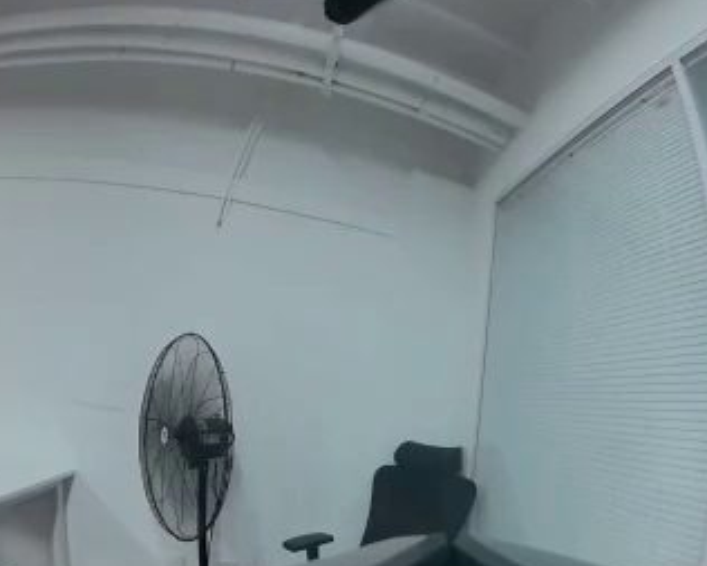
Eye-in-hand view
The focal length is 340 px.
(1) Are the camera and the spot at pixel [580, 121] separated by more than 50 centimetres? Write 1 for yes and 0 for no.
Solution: 1
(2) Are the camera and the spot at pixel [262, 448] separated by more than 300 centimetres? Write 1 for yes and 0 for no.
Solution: 0
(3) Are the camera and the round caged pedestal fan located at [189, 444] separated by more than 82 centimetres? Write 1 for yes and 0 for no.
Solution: 1
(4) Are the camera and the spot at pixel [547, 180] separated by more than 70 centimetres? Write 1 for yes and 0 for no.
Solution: 1
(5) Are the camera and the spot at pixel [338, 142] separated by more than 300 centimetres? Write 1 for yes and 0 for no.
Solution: 0
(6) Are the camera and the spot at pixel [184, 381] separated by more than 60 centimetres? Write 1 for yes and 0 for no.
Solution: 1
